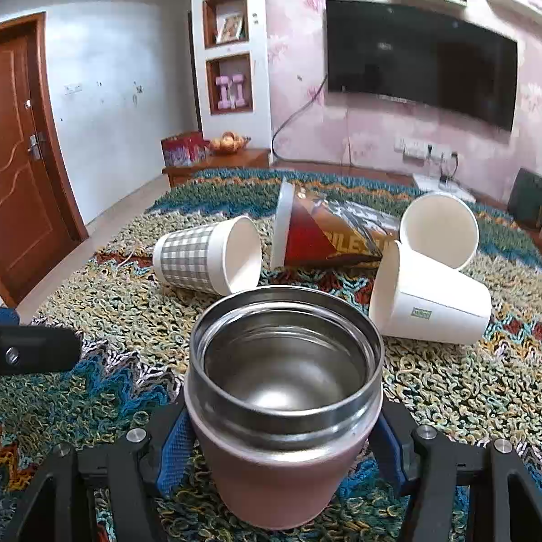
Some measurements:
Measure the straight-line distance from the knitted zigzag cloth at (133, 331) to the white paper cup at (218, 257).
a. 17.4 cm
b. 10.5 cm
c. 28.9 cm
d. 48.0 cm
b
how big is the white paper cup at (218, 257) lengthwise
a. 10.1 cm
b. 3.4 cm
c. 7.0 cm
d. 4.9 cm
a
